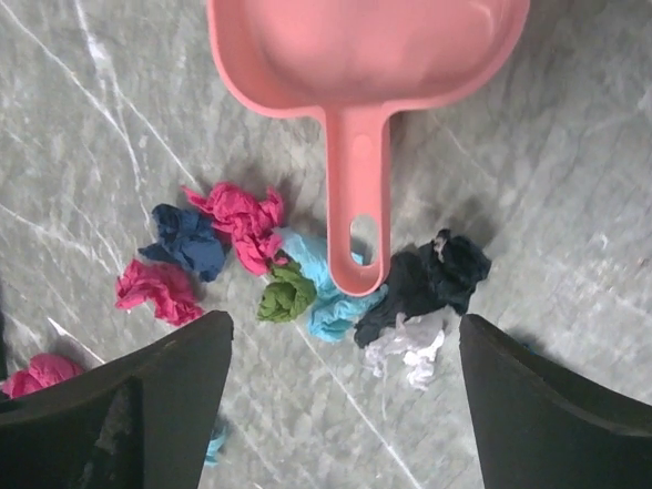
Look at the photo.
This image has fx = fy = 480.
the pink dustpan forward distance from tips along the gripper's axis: 5.4 inches.
